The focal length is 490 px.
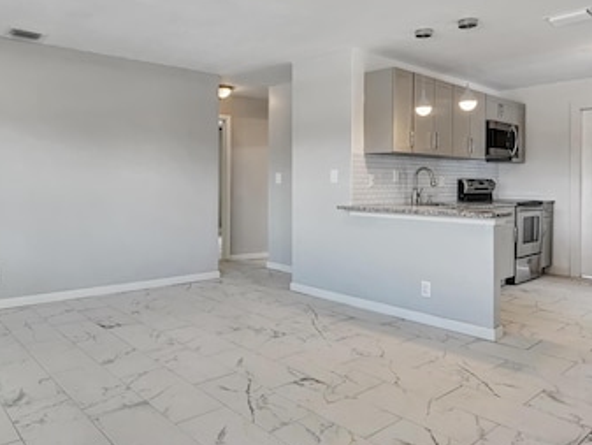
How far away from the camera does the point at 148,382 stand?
2.78 metres

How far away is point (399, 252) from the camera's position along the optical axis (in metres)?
4.37

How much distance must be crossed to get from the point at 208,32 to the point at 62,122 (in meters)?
1.65

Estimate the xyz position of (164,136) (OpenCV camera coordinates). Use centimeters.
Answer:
(-143, -93, 509)

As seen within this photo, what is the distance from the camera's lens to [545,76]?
6.14 meters

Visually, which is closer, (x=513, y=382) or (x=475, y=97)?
(x=513, y=382)

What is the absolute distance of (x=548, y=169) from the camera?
267 inches

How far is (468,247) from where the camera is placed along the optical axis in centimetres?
398

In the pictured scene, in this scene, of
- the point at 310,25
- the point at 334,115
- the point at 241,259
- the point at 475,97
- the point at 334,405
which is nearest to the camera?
the point at 334,405

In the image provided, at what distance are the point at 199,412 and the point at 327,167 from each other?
115 inches

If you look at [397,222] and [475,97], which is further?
[475,97]

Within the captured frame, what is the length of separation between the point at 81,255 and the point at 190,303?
1.16 m

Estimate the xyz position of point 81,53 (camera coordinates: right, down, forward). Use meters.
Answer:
(-2.07, -1.63, 4.38)

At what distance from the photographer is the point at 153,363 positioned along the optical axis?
306 cm

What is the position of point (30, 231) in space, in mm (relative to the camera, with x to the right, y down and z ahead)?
(-2416, 81, 4173)

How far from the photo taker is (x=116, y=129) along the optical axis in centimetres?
470

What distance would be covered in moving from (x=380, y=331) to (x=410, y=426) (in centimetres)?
146

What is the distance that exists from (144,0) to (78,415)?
2.60 meters

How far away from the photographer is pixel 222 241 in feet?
23.3

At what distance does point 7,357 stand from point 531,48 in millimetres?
5006

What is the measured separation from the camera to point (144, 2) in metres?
3.20

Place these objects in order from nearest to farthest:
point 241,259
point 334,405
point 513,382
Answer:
point 334,405 < point 513,382 < point 241,259
